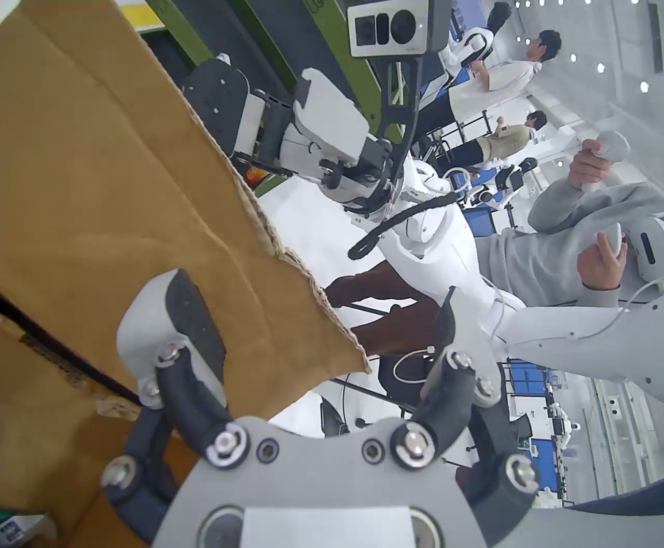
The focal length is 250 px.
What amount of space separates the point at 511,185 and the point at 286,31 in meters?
3.514

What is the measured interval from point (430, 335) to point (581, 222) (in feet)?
1.585

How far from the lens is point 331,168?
16.6 centimetres

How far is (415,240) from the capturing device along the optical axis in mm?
297

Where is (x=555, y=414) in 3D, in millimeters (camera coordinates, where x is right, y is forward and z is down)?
(3399, 3356, 2016)

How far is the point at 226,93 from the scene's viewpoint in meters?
0.165

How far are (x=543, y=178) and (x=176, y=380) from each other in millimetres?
5626

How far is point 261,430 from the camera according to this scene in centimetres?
6.1

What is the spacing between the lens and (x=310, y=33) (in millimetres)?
885

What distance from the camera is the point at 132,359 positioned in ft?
0.249

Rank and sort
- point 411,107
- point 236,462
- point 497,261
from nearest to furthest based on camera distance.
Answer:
point 236,462 → point 411,107 → point 497,261

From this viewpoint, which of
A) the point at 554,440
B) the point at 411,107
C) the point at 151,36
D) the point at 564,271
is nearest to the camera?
the point at 411,107

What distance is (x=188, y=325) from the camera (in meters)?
0.087

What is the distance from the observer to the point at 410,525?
4.9 cm

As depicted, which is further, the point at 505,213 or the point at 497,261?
the point at 505,213

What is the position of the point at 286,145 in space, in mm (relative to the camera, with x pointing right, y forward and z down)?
(-27, 178, -95)

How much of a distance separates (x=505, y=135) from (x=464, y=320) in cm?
350.0

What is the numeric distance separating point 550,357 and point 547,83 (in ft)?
22.555

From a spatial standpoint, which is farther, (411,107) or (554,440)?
(554,440)

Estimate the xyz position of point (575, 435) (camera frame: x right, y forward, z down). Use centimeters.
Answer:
(360.4, 319.0, 227.2)

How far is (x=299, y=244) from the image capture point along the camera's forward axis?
1.392 meters

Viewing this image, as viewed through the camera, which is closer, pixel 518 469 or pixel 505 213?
pixel 518 469

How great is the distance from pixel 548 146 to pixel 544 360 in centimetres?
565.2
